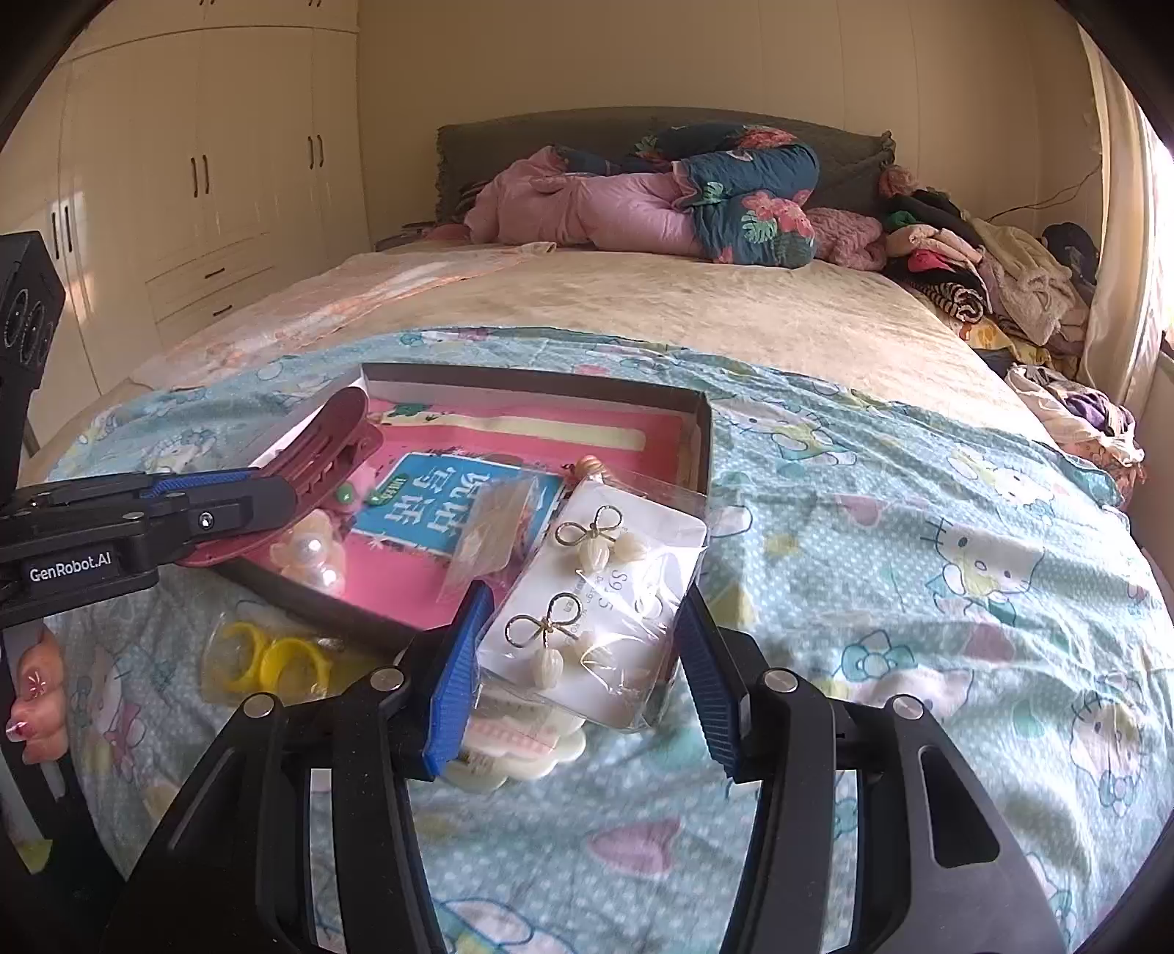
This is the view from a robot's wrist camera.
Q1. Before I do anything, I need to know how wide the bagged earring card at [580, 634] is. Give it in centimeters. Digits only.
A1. 4.0

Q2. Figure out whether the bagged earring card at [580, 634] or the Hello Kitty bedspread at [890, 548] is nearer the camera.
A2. bagged earring card

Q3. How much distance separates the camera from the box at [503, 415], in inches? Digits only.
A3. 13.6

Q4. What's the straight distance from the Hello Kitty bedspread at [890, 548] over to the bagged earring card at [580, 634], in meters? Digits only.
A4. 0.221

